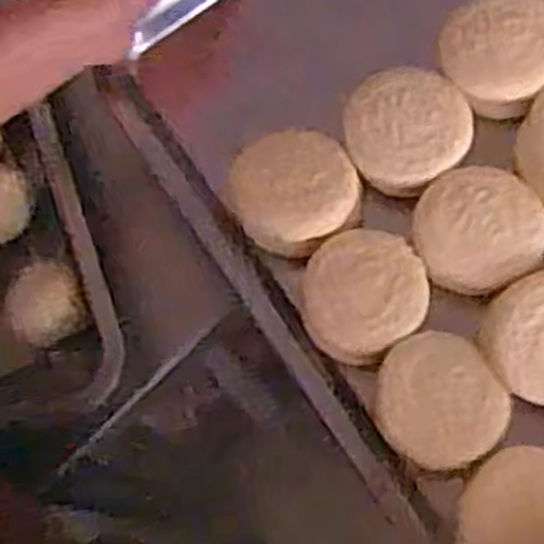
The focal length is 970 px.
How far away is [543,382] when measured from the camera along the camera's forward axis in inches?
19.64

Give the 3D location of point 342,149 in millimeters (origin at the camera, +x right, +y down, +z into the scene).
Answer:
(40, -69, 553)

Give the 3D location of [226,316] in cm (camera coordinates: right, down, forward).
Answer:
(-2.9, 2.8, 61.7)

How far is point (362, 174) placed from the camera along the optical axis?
0.55 meters

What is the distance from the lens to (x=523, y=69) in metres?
0.54

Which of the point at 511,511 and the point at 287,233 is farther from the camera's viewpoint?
the point at 287,233

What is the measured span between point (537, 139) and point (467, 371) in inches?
5.60

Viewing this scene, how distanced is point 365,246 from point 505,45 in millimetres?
139

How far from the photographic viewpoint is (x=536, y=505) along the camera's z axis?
19.19 inches

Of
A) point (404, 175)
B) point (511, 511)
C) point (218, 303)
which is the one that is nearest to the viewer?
point (511, 511)

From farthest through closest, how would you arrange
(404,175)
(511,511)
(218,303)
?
(218,303), (404,175), (511,511)

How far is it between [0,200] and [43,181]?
29mm

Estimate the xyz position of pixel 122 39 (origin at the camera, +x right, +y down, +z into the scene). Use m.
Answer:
(-0.081, -0.127, 0.547)

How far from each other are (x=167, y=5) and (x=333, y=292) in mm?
209

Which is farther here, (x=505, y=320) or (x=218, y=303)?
(x=218, y=303)

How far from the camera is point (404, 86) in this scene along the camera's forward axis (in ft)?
1.81

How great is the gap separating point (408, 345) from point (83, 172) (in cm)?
24.2

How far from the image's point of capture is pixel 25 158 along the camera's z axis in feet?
2.02

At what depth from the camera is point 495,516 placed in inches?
19.43

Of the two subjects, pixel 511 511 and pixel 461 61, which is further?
pixel 461 61

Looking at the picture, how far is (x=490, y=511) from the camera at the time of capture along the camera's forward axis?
1.623 feet

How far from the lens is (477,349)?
0.52m

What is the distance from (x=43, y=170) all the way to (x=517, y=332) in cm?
30.9
